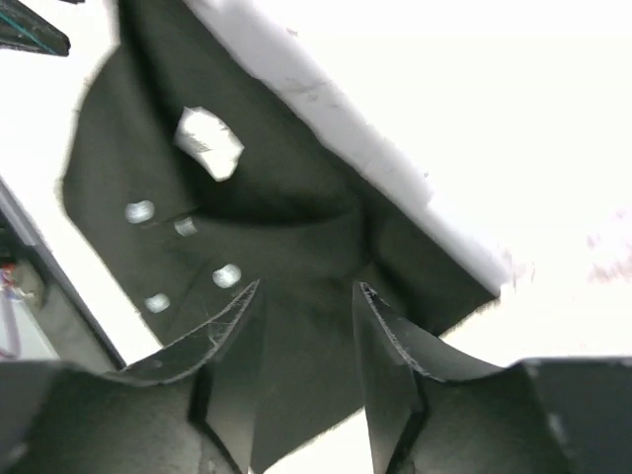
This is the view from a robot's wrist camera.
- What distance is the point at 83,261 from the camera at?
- ~396 mm
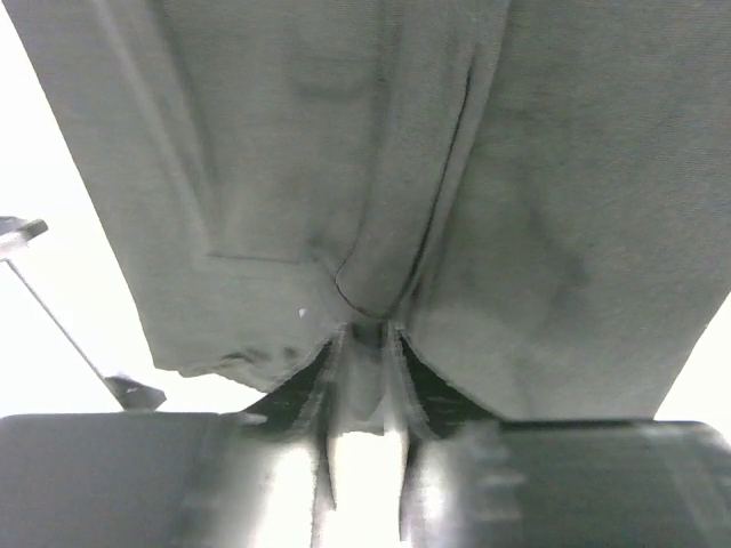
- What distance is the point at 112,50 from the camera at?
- ~159 mm
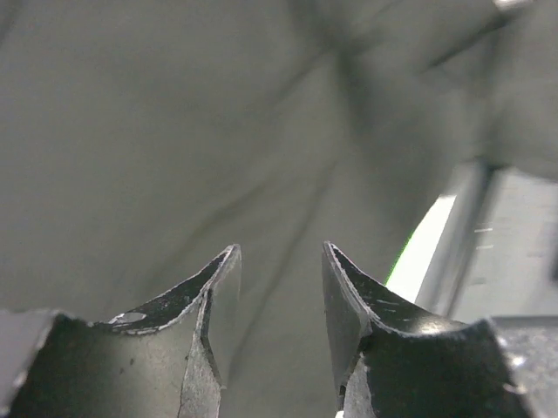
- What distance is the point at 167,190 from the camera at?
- ~263 mm
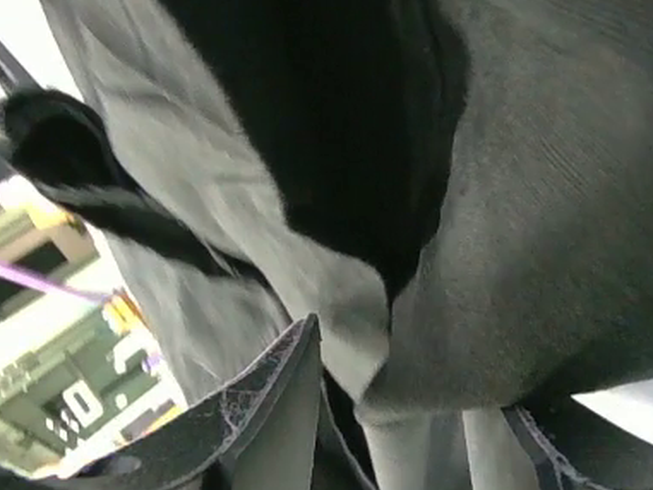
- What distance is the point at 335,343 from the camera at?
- ~181 mm
